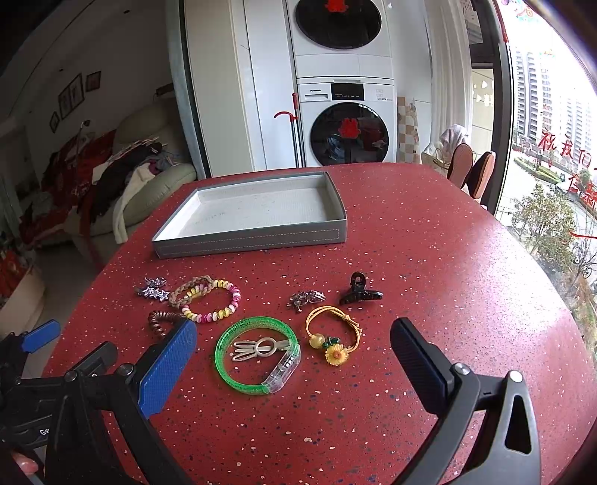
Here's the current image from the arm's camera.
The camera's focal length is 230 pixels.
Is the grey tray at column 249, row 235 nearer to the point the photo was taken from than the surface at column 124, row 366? No.
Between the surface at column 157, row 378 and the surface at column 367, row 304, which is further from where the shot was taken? The surface at column 367, row 304 is further away.
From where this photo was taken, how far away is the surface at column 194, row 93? Its depth is about 91.2 centimetres.
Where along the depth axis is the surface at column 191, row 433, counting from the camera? It's 12.9 centimetres away.
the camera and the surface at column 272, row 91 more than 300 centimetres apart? No.
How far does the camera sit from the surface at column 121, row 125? The surface at column 121, row 125 sits about 126.2 centimetres away.
